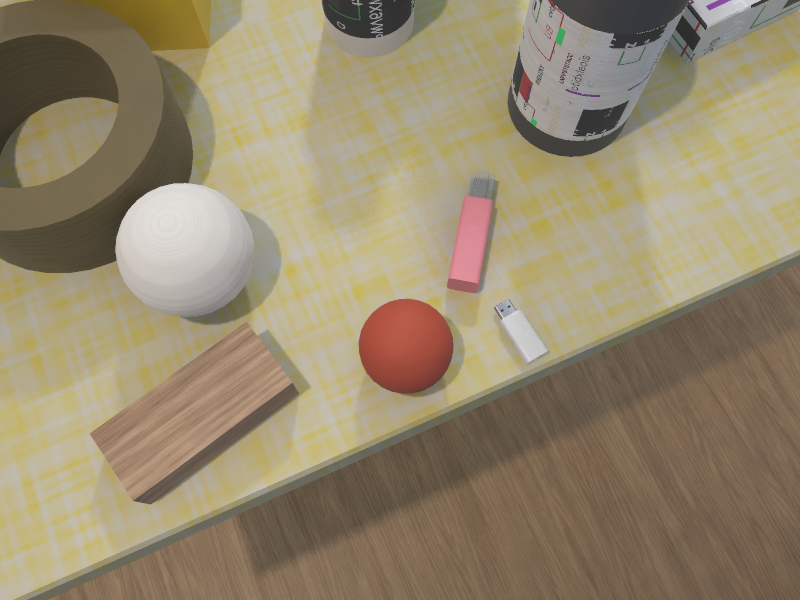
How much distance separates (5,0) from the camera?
39.5 cm

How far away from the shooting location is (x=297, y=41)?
1.269ft

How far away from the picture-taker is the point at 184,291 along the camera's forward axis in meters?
0.296

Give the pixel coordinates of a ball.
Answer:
(406, 346)

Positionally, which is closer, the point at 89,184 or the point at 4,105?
the point at 89,184

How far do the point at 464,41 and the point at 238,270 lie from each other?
0.177 m

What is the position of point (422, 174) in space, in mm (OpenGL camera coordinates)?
(11, 61, -361)

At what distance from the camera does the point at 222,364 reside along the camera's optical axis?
0.308m

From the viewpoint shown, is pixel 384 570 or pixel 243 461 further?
pixel 384 570

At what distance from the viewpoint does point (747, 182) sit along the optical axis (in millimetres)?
360

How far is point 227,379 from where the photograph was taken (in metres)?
0.306

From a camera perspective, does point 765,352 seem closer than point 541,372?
No

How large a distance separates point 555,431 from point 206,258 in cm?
72.8

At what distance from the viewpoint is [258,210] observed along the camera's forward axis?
35.5 cm

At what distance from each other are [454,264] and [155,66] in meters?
0.157

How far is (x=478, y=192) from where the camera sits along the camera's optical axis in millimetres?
344

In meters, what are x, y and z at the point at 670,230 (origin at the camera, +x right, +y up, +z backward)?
(0.128, 0.033, -0.352)

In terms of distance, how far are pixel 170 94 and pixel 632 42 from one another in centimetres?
19.9
